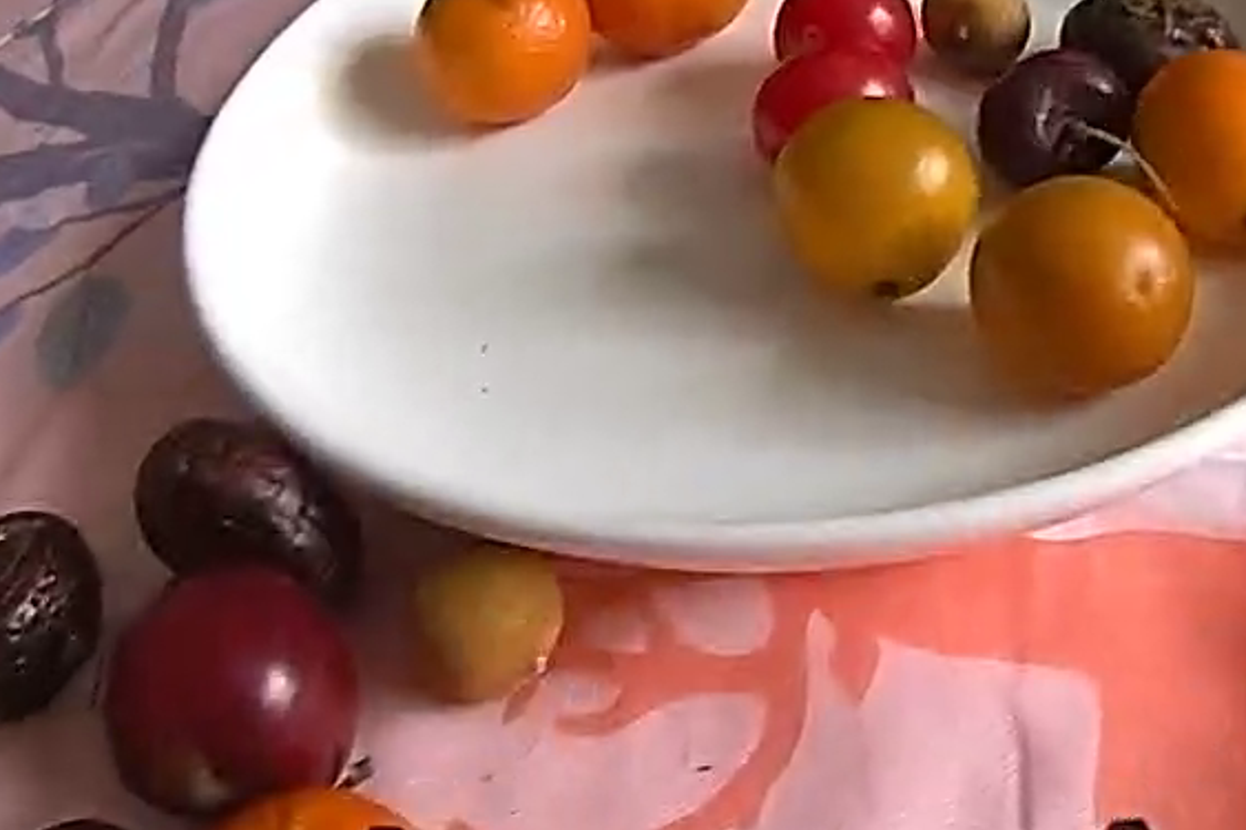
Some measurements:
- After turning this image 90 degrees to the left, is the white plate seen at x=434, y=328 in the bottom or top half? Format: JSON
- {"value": "bottom"}
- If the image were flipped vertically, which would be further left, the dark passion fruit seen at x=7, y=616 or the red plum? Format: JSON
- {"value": "the dark passion fruit"}
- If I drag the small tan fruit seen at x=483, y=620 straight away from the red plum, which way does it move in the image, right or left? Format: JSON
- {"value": "right"}
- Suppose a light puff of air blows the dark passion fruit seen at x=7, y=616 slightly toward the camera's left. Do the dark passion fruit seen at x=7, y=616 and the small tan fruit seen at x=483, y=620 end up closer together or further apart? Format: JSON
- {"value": "further apart"}
